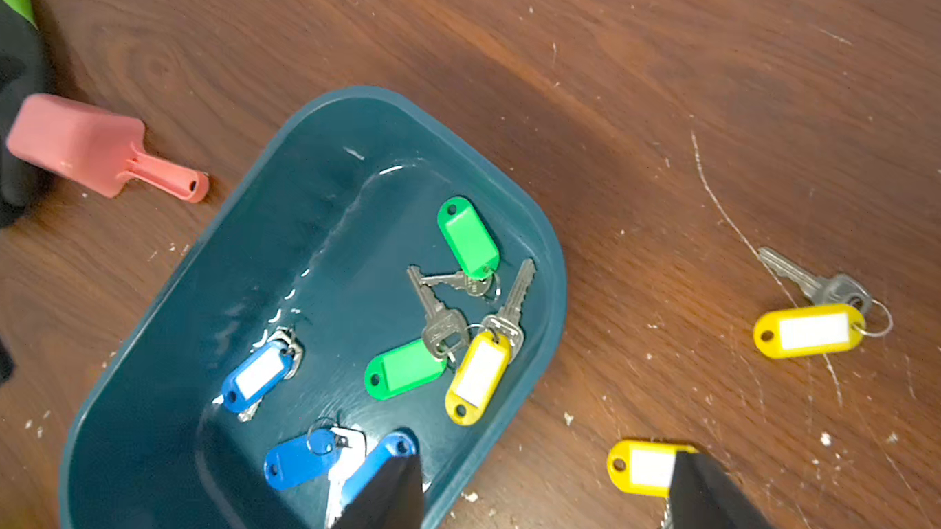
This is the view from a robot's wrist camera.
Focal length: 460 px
> If you packed items into a bag while scanning the picture left to right, would the green-tagged key at (467, 236) go in after the yellow-tagged key at (811, 330)?
no
> Which side of the green-tagged key at (467, 236), right or left from the camera's view, is nearer to the yellow-tagged key at (811, 330) for a hand to reach in?
right
> Working up from the photo's lower edge, would the green-tagged key at (467, 236) be met sooner than the yellow tag at (486, 362)?
no
